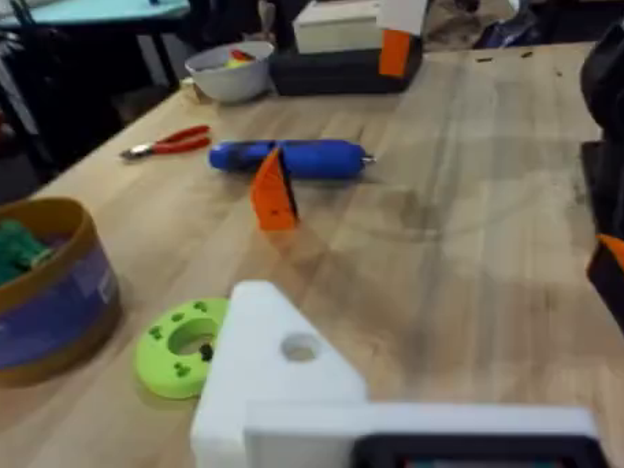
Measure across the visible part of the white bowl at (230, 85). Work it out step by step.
True size ≈ 12.0 cm
Edges: (195, 80), (267, 67)
Size in pixels = √((267 − 195)² + (80 − 67)²) = 73 px
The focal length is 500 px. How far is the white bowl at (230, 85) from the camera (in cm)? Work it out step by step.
Distance = focal length × true size ÷ size in pixels = 500 × 12.0 ÷ 73 = 82.2 cm
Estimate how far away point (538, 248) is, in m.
0.446
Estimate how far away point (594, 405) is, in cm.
31.6
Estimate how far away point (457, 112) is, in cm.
70.5
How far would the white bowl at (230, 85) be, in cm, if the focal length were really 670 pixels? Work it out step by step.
Distance = focal length × true size ÷ size in pixels = 670 × 12.0 ÷ 73 = 110.1 cm
